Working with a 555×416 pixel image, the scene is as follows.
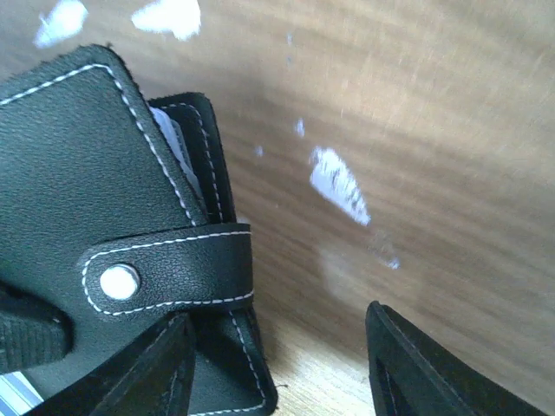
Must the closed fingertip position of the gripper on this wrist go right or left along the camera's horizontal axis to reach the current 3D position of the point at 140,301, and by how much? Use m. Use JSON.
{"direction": "left", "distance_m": 0.035}

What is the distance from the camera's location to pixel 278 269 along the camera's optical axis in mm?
126

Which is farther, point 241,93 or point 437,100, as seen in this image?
point 241,93

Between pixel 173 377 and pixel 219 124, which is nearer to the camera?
pixel 173 377

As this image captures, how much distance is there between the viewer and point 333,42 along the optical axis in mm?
113

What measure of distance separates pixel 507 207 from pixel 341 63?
68 millimetres

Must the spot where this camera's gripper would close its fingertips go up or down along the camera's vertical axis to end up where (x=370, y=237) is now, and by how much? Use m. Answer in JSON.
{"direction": "up", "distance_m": 0.023}

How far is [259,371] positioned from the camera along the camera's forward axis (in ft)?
0.297

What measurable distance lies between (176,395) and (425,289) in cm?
7.9

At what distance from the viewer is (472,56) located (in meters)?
0.098

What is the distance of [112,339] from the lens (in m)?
0.093

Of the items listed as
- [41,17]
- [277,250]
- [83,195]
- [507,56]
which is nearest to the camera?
[83,195]

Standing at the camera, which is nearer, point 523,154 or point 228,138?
point 523,154

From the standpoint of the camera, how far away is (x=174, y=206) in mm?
76

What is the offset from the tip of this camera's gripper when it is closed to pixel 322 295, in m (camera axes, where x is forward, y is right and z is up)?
(0.025, 0.015, 0.002)

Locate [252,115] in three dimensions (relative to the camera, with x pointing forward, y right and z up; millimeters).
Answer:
(126, -10, 35)

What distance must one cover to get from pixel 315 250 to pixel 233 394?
5.2cm

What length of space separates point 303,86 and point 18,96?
0.082 m

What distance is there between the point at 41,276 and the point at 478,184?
0.122m

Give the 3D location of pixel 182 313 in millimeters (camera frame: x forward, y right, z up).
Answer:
(87, -25, -27)

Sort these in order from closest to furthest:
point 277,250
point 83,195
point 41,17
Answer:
1. point 83,195
2. point 277,250
3. point 41,17

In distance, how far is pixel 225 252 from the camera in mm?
81

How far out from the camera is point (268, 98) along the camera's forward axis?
0.123 m

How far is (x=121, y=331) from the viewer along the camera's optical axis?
0.301ft

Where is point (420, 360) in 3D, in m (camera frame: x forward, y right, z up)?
(0.066, 0.028, -0.030)

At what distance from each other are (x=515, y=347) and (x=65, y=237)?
0.414ft

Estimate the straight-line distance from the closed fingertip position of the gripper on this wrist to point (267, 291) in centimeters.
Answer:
3.4
